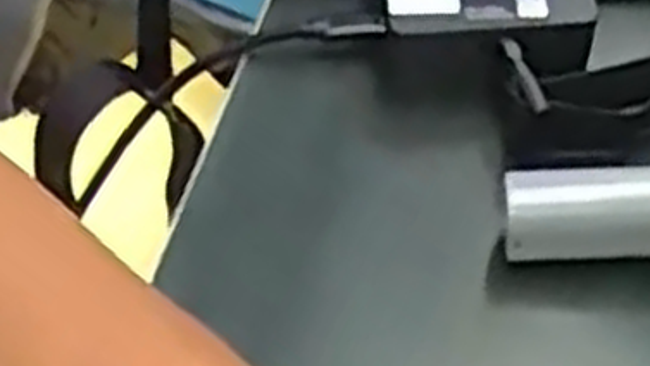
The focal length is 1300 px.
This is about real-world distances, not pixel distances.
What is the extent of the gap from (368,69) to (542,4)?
0.069 metres

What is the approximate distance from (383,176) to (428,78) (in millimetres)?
40

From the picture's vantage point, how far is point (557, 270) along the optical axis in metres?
0.435

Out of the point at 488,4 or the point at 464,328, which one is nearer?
the point at 464,328

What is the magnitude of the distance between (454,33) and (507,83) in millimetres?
27

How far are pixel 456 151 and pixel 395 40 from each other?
4.7 cm

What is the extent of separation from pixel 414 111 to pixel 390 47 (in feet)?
0.085

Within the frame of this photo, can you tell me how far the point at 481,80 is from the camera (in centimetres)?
47.3

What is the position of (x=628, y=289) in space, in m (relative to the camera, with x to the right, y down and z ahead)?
(0.101, 0.035, 0.427)

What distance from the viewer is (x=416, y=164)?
476 mm

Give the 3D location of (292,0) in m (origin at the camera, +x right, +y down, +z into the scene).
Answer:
(-0.013, -0.073, 0.528)

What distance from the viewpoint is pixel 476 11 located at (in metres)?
0.478

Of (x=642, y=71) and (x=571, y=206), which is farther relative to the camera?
(x=642, y=71)

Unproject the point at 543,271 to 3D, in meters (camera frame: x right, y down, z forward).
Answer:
(0.074, 0.030, 0.436)

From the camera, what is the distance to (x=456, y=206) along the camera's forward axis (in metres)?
0.465

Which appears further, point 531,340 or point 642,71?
point 642,71

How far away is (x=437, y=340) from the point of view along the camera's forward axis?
430 mm

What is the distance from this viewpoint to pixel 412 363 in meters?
0.426

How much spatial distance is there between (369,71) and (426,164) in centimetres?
4.4

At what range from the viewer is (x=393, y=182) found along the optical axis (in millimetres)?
475

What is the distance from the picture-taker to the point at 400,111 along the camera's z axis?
48.5 centimetres
